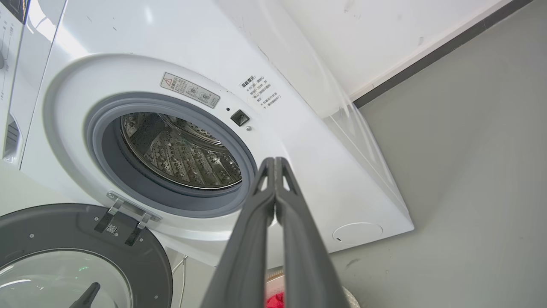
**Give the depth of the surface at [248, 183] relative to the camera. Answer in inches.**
16.2 inches

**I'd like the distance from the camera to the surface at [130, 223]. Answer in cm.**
51.2 centimeters

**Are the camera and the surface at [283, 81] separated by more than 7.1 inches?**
yes

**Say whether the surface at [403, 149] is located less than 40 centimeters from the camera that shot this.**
no

